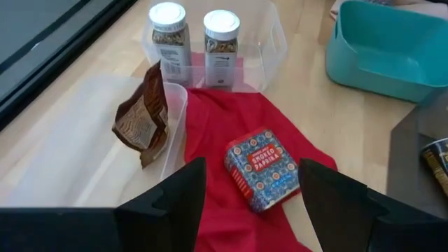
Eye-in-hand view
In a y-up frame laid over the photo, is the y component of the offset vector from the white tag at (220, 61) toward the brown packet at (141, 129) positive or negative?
negative
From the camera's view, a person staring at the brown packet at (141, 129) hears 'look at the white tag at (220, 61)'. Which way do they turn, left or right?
right
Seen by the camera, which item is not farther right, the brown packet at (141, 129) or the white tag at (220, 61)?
the brown packet
